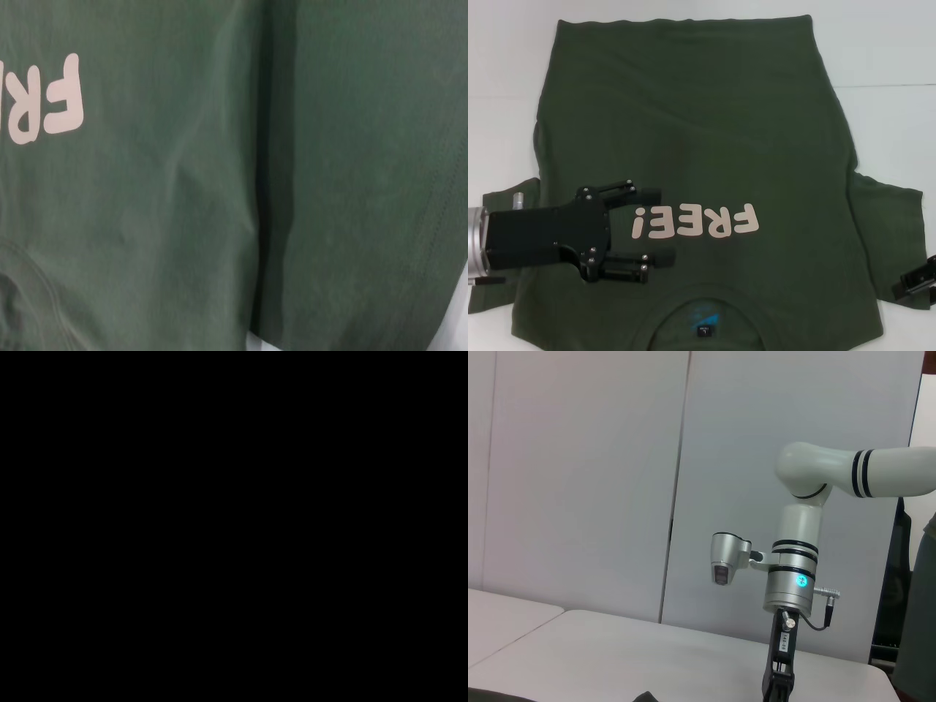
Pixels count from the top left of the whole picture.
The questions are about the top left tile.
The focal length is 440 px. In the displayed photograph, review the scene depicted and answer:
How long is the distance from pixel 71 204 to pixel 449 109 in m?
0.215

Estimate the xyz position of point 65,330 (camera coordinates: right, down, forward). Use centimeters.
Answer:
(-10.5, 9.3, 27.3)

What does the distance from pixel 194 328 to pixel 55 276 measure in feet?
0.353

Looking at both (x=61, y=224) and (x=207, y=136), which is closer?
(x=207, y=136)

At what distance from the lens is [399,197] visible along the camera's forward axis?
0.184 m

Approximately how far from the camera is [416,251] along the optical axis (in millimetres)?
180

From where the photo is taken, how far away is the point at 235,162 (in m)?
0.208

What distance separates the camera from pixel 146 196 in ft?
0.802

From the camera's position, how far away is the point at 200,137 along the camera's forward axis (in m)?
0.224

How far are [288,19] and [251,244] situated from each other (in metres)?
0.105

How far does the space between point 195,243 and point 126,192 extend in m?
0.056

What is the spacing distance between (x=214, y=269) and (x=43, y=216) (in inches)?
5.24

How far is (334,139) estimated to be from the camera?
0.646 ft

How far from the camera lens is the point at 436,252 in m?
0.177

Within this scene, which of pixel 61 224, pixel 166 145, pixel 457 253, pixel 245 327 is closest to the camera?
pixel 457 253

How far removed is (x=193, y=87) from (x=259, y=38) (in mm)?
45

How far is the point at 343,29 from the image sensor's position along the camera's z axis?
0.196 meters

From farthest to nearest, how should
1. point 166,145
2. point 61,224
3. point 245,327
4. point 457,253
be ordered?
1. point 61,224
2. point 166,145
3. point 245,327
4. point 457,253

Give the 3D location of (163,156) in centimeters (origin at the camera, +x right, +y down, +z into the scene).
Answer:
(-4.0, -1.1, 23.9)

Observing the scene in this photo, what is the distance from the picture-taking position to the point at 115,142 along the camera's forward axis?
258 mm

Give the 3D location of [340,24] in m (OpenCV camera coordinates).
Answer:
(0.045, -0.067, 0.196)

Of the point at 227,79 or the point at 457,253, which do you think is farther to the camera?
the point at 227,79

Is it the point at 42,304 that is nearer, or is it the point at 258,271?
the point at 258,271
